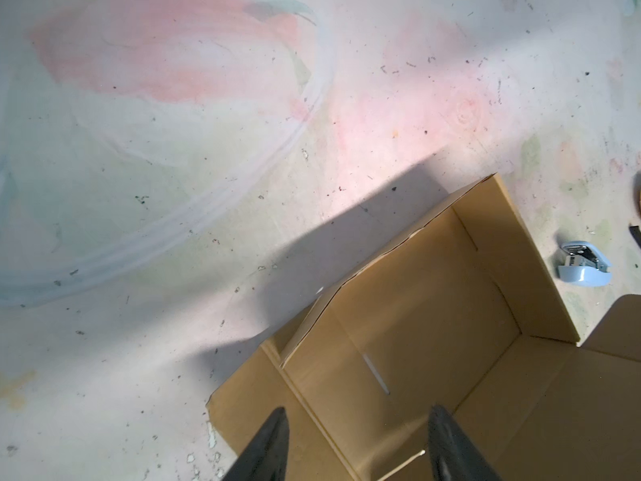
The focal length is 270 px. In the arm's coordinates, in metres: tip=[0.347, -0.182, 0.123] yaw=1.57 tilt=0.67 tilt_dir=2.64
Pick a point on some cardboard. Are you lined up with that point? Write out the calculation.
Cardboard: pixel (443, 324)
Where the gripper would land if it went straight down: (300, 354)
Error right in the picture ~ 0.125 m
Error up in the picture ~ 0.014 m
Picture right, in the arm's axes = (cos(yaw), sin(yaw)) = (cos(1.57), sin(1.57)) = (0.001, 1.000)
Picture up, in the arm's axes = (-sin(yaw), cos(yaw)) = (-1.000, 0.001)
Move = error right * picture right + error up * picture up = 0.125 * (0.001, 1.000) + 0.014 * (-1.000, 0.001) = (-0.014, 0.125) m
Target = tip + move = (0.347, -0.182) + (-0.014, 0.125) = (0.333, -0.057) m
Distance to move = sqrt((-0.014)**2 + 0.125**2) = 0.126 m
Lined up (within 0.02 m)? 0.126 >= 0.02, so no
